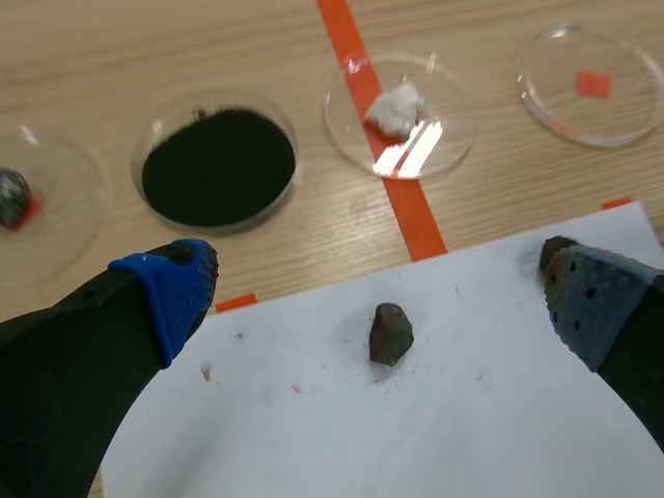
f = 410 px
Q: Estimate depth: the paper.
(1) 18.5 centimetres
(2) 10.6 centimetres
A: (1) 18.5 centimetres
Q: Does the small dark rock measure wider than 1 centimetre across?
(1) Yes
(2) No
A: (1) Yes
Q: please estimate depth for the small dark rock
(1) 11.9 centimetres
(2) 8.0 centimetres
(3) 17.9 centimetres
A: (3) 17.9 centimetres
